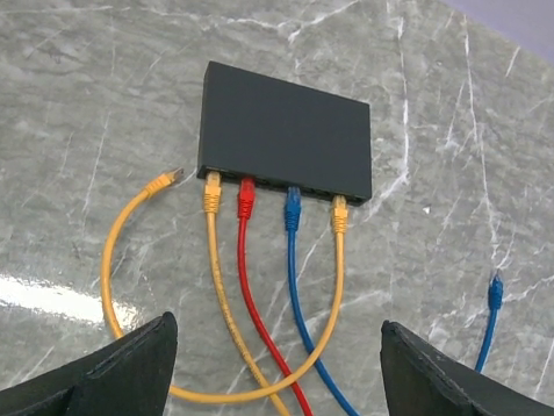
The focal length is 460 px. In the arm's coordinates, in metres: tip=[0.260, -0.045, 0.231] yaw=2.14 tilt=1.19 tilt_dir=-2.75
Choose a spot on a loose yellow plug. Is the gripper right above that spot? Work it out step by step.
Loose yellow plug: pixel (166, 177)
Where the gripper would land: (171, 369)
Gap right in the image ≈ -0.020 m
Gap up in the image ≈ 0.146 m
Image right, in the arm's axes = (cos(yaw), sin(yaw)) = (cos(2.14), sin(2.14)) = (-0.539, 0.842)
Image up, in the arm's axes = (-sin(yaw), cos(yaw)) = (-0.842, -0.539)
Move = gap right · image right + gap up · image up = -0.020 · (-0.539, 0.842) + 0.146 · (-0.842, -0.539) = (-0.112, -0.096) m
New position = tip + move = (0.260, -0.045) + (-0.112, -0.096) = (0.148, -0.141) m
Distance to move = √((-0.112)² + (-0.096)²) = 0.148 m
Lined up (within 0.02 m)? 0.148 ≥ 0.02, so no
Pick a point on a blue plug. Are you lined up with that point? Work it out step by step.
Blue plug: pixel (293, 203)
Where the gripper would land: (171, 369)
Gap right in the image ≈ 0.089 m
Gap up in the image ≈ 0.144 m
Image right, in the arm's axes = (cos(yaw), sin(yaw)) = (cos(2.14), sin(2.14)) = (-0.539, 0.842)
Image up, in the arm's axes = (-sin(yaw), cos(yaw)) = (-0.842, -0.539)
Move = gap right · image right + gap up · image up = 0.089 · (-0.539, 0.842) + 0.144 · (-0.842, -0.539) = (-0.169, -0.003) m
New position = tip + move = (0.260, -0.045) + (-0.169, -0.003) = (0.091, -0.048) m
Distance to move = √((-0.169)² + (-0.003)²) = 0.169 m
Lined up (within 0.02 m)? 0.169 ≥ 0.02, so no
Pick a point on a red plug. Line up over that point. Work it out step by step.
Red plug: pixel (246, 198)
Where the gripper would land: (171, 369)
Gap right in the image ≈ 0.046 m
Gap up in the image ≈ 0.141 m
Image right, in the arm's axes = (cos(yaw), sin(yaw)) = (cos(2.14), sin(2.14)) = (-0.539, 0.842)
Image up, in the arm's axes = (-sin(yaw), cos(yaw)) = (-0.842, -0.539)
Move = gap right · image right + gap up · image up = 0.046 · (-0.539, 0.842) + 0.141 · (-0.842, -0.539) = (-0.144, -0.037) m
New position = tip + move = (0.260, -0.045) + (-0.144, -0.037) = (0.116, -0.082) m
Distance to move = √((-0.144)² + (-0.037)²) = 0.149 m
Lined up already (within 0.02 m)? 0.149 ≥ 0.02, so no
